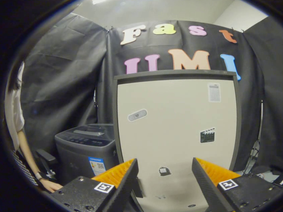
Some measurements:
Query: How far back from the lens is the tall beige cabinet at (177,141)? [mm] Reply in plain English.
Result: Looking through the camera, the tall beige cabinet at (177,141) is about 210 millimeters away.
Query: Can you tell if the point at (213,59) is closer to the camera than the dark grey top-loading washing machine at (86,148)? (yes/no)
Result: No.
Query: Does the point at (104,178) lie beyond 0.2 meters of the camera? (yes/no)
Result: No.
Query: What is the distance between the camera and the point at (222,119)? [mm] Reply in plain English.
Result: The camera sees the point at (222,119) at a depth of 189 millimeters.
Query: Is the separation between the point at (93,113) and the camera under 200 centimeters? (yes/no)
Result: Yes.
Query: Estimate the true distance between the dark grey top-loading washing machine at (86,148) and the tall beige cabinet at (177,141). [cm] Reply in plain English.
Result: The vector from the dark grey top-loading washing machine at (86,148) to the tall beige cabinet at (177,141) has a length of 25.9 centimeters.
